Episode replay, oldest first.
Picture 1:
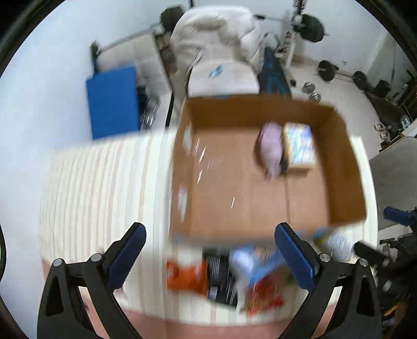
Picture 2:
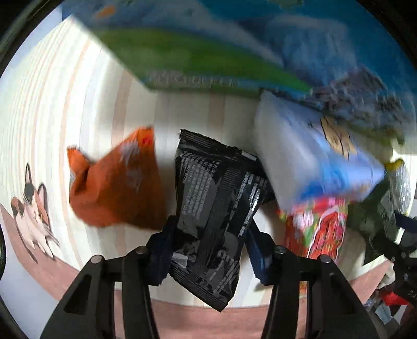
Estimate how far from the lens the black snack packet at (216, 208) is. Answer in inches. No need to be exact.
3 in.
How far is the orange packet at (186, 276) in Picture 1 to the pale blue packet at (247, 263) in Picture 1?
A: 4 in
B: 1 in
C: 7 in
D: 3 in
A
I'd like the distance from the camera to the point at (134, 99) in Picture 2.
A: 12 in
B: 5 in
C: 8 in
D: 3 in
B
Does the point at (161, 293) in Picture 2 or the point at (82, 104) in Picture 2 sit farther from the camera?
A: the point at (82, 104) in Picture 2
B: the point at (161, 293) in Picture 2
B
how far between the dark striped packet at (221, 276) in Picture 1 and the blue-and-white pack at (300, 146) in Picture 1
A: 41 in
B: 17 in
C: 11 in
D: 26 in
C
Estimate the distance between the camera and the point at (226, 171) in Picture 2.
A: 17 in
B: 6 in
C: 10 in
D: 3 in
D
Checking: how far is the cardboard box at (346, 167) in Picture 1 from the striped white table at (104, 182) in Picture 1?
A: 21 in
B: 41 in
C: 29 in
A
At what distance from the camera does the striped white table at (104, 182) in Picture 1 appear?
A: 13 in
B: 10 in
A
